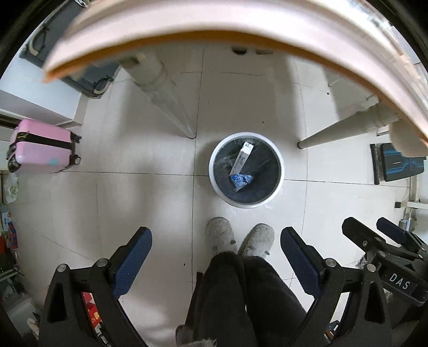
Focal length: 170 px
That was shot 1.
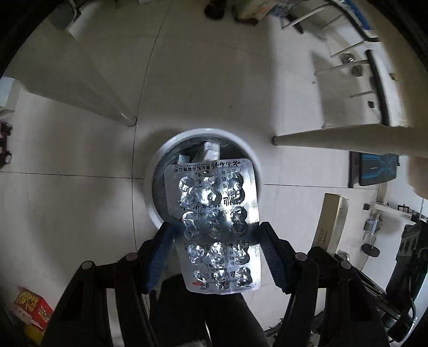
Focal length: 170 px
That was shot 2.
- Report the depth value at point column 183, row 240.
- 9 cm.
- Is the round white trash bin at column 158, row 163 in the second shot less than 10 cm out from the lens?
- no
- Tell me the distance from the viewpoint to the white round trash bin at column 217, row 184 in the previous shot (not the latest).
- I'd estimate 51 cm.
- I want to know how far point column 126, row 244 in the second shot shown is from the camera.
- The camera is 52 cm from point column 126, row 244 in the second shot shown.
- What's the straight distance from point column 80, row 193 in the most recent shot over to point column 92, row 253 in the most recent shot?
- I'd say 25 cm.
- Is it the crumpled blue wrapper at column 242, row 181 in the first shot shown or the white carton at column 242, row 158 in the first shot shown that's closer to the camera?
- It looks like the white carton is nearer.
